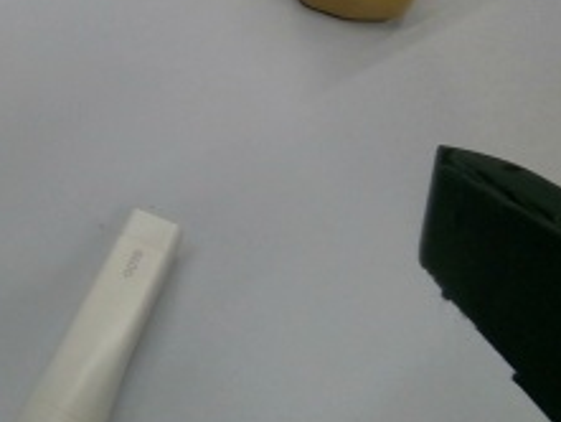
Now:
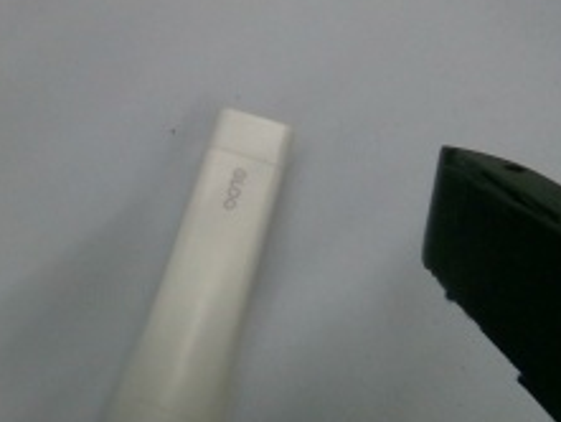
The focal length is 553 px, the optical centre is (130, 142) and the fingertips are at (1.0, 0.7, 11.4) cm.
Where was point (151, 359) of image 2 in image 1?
[58, 371]
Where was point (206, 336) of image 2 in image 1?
[103, 363]
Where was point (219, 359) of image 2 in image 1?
[107, 381]
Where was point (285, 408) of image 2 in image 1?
out of view
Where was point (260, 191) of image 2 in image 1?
[152, 267]
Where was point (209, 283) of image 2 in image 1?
[108, 325]
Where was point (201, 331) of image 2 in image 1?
[100, 358]
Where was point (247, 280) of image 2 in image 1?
[134, 328]
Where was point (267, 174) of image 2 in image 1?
[159, 256]
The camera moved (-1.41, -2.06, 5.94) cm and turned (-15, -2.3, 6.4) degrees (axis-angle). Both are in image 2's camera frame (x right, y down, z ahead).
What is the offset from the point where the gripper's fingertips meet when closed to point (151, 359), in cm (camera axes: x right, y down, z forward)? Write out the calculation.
In image 1: (58, 371)
Lens distortion: small
Without the rotation = (58, 371) rotated by (15, 2.3, -6.4) degrees = (101, 219)
Shift in y = 219 - 359 = -140 px
Pixels from centre = 219 - 142 = 77 px
Depth = (focal length * move down - pixels from centre * move ahead) / shift = (553 * (-2.06) - 77 * 5.94) / (-140) = (-1139.18 - 457.38) / (-140) = -1596.56 / (-140) = 11.4 cm
Right of the camera = (x - centre x) * depth / focal length = (151 - 130) * 11.4 / 553 = 0.4 cm
Down from the camera = (y - centre y) * depth / focal length = (359 - 142) * 11.4 / 553 = 4.5 cm
Offset = (right, down, depth) - fingertips = (0.4, 4.5, 11.4) - (1.0, 0.7, 11.4) = (-0.6, 3.8, 0.0) cm
Between the fingers? no
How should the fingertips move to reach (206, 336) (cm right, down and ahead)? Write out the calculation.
In image 1: (103, 363)
Lens distortion: small
Without the rotation = (103, 363) rotated by (15, 2.3, -6.4) degrees = (142, 208)
Shift in y = 208 - 336 = -128 px
Pixels from centre = 208 - 142 = 66 px
Depth = (focal length * move down - pixels from centre * move ahead) / shift = (553 * (-2.06) - 66 * 5.94) / (-128) = (-1139.18 - 392.04) / (-128) = -1531.22 / (-128) = 12.0 cm
Right of the camera = (x - centre x) * depth / focal length = (206 - 130) * 12.0 / 553 = 1.6 cm
Down from the camera = (y - centre y) * depth / focal length = (336 - 142) * 12.0 / 553 = 4.2 cm
Offset = (right, down, depth) - fingertips = (1.6, 4.2, 12.0) - (1.0, 0.7, 11.4) = (0.6, 3.5, 0.6) cm
Between the fingers? no
